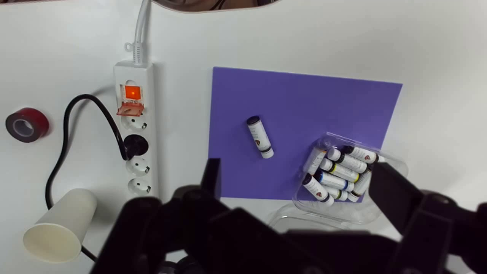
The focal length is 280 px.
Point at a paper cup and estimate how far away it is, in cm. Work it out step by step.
Pixel: (62, 224)
Opposite edges: (49, 210), (81, 244)
Size in pixels = sqrt((81 - 49)**2 + (244 - 210)**2) = 47 px
Actual size ~ 8.5 cm
Depth = focal length * actual size / size in pixels = 280 * 8.5 / 47 = 50.6 cm
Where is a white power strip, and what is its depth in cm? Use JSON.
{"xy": [137, 129], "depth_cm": 45.3}
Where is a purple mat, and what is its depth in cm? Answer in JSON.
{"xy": [289, 99], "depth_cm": 48.3}
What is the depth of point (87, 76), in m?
0.45
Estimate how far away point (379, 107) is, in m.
0.51
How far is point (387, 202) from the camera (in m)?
0.14
